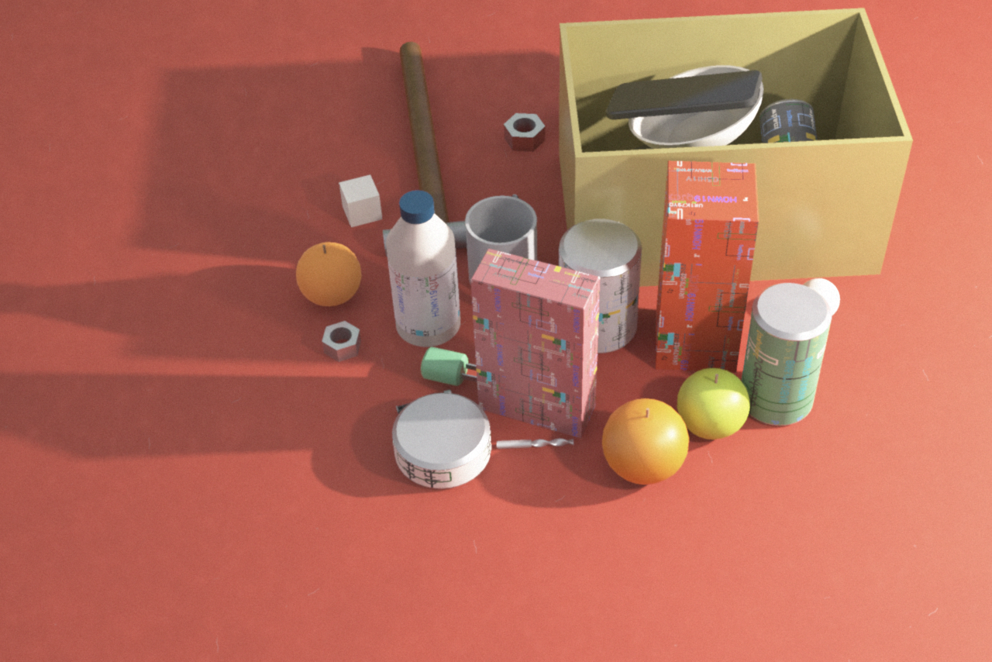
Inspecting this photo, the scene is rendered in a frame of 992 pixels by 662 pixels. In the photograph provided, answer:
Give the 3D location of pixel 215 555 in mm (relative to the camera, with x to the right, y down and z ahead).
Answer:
(-235, 188, 1187)

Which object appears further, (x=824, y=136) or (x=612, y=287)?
(x=824, y=136)

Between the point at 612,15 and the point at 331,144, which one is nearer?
the point at 331,144

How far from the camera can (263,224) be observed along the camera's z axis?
145.7 cm

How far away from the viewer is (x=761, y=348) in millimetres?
1197

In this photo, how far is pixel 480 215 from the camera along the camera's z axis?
1.366 m

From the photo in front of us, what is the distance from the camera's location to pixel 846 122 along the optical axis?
1455 mm

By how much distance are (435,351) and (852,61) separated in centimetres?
51.9

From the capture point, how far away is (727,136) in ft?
4.298

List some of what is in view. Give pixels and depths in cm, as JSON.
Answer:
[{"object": "nut", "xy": [339, 334], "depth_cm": 134.1}, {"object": "can", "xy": [616, 271], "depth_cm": 124.5}]

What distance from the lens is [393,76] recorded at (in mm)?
1615

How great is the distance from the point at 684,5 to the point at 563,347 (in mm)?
673

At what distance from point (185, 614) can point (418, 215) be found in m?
0.388

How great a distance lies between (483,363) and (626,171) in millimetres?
217

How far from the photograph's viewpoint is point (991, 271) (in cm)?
138.0

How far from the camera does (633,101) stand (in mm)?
1351

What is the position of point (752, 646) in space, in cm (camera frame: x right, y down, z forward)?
(20.2, 24.9, 111.4)

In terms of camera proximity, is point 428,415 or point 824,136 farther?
point 824,136
